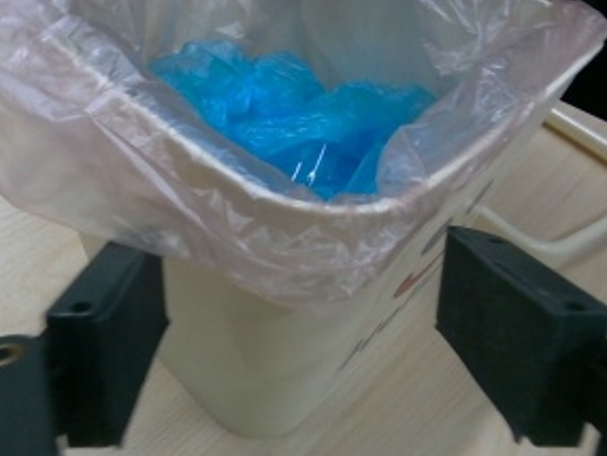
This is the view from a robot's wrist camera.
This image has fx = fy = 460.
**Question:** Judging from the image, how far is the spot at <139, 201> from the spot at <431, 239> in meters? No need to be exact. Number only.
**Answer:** 0.08

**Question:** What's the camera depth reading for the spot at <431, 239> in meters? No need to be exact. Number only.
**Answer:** 0.13

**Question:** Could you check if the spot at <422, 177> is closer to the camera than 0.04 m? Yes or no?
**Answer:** no

